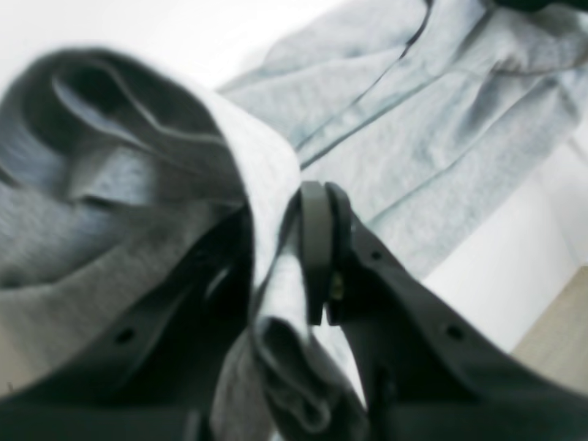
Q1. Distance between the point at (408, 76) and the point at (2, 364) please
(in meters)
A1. 0.305

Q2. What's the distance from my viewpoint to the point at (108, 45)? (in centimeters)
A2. 20.6

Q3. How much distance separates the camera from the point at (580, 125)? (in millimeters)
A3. 279

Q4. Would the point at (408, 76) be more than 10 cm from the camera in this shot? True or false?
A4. true

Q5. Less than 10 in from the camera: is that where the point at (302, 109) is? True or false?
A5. true

